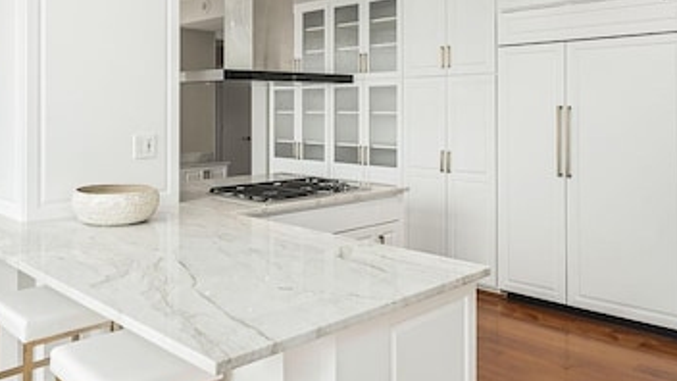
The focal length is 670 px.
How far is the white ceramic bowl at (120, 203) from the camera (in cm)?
275.8
